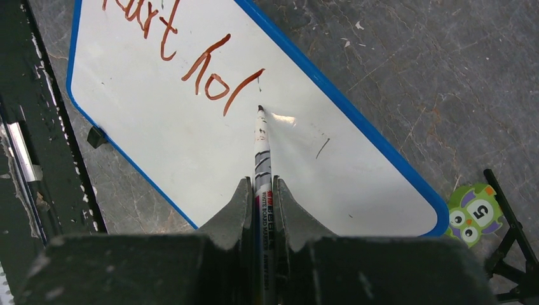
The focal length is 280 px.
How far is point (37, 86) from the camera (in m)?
0.310
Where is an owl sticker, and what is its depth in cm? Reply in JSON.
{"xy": [476, 213], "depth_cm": 30.1}
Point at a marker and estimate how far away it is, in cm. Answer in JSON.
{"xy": [262, 171], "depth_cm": 14.0}
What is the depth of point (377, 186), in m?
0.169
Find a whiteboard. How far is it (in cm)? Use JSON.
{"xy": [184, 142], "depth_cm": 23.5}
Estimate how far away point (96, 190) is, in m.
0.313
